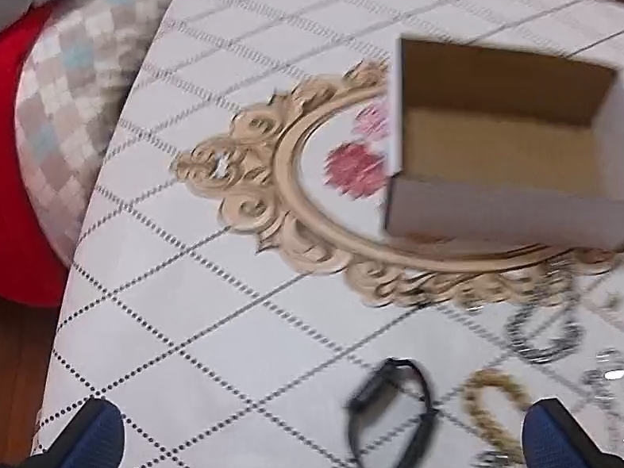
From the camera, how far is the black wristband at 385,378? Give it in cm. Tell me briefly. Answer: Looks like 27.9 cm.
How far should the jaws open to grab the black wristband at 385,378? Give it in cm. Tell me briefly. Answer: Roughly 6.4 cm.
